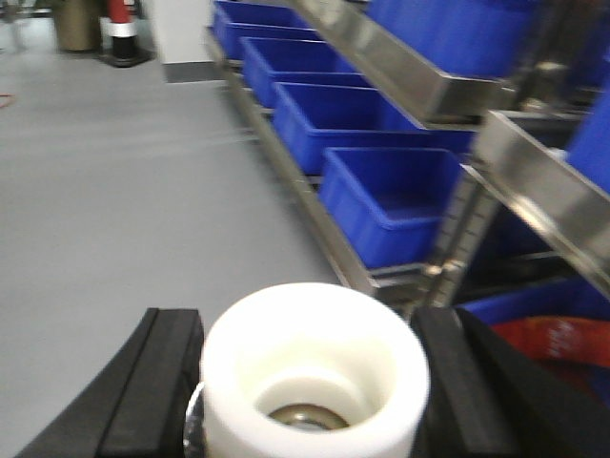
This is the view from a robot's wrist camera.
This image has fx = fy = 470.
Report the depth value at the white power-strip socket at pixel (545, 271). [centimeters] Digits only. Not in view
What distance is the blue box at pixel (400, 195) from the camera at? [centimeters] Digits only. 154.1
